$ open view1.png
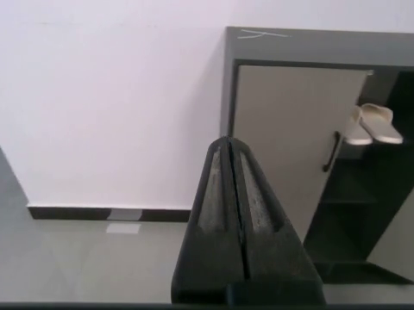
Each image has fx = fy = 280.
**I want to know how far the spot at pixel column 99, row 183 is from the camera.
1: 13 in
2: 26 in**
2

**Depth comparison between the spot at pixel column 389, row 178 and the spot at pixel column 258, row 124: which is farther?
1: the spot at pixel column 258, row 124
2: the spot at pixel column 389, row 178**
2

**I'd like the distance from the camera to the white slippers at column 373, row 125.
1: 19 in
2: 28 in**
1

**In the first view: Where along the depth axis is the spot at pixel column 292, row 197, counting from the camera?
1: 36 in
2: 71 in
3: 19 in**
3

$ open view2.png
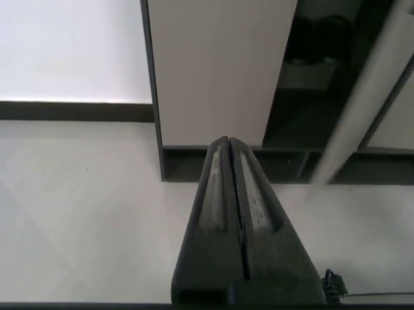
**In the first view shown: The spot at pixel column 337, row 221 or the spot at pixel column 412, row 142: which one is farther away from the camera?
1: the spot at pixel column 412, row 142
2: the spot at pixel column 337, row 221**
2

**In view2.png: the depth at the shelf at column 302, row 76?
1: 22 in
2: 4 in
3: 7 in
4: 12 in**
1

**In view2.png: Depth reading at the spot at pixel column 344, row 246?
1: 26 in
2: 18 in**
2

